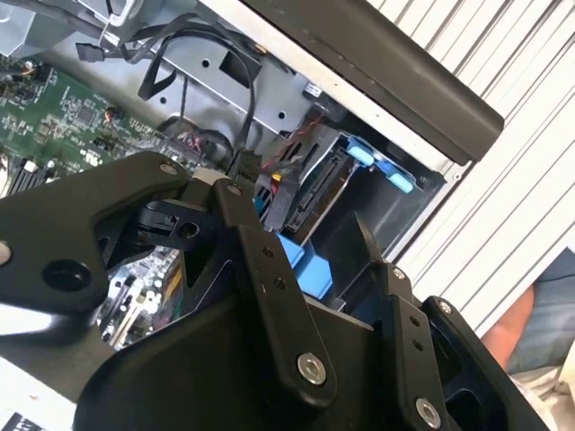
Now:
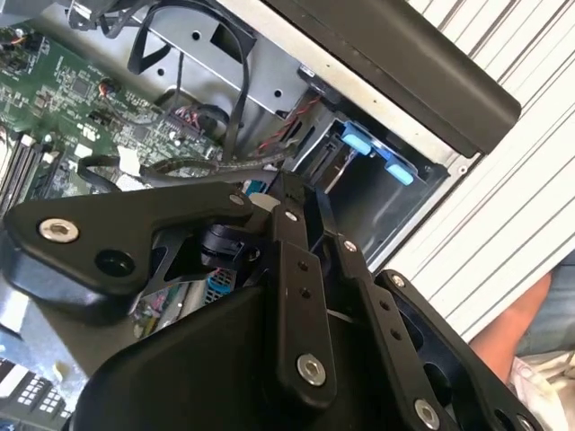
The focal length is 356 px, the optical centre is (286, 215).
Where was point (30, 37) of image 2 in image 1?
[39, 68]
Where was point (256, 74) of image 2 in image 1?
[261, 98]
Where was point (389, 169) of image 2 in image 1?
[391, 178]
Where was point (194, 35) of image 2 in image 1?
[204, 63]
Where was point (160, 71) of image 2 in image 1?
[163, 99]
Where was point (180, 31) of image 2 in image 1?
[191, 60]
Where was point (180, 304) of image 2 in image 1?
hidden
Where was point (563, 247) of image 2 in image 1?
[544, 259]
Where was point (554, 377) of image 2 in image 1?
[546, 394]
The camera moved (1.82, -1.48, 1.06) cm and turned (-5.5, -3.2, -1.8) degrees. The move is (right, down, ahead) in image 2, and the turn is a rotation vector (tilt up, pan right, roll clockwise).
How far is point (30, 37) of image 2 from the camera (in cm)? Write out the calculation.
In image 1: (39, 68)
Lens distortion: small
Corrected for the turn = (39, 68) rotated by (5.5, 3.2, 1.8) degrees = (62, 25)
Parallax in x = 62 - 30 = 32 px
Pixels from centre = 62 - 286 = -224 px
Depth = (focal length * move right - pixels from centre * move ahead) / parallax = (356 * 1.82 - (-224) * 1.06) / 32 = (647.92 - (-237.44)) / 32 = 885.36 / 32 = 27.7 cm
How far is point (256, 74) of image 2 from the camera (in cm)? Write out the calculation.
In image 1: (261, 98)
Lens distortion: small
Corrected for the turn = (261, 98) rotated by (5.5, 3.2, 1.8) degrees = (285, 59)
Parallax in x = 285 - 256 = 29 px
Pixels from centre = 285 - 286 = -1 px
Depth = (focal length * move right - pixels from centre * move ahead) / parallax = (356 * 1.82 - (-1) * 1.06) / 29 = (647.92 - (-1.06)) / 29 = 648.98 / 29 = 22.4 cm
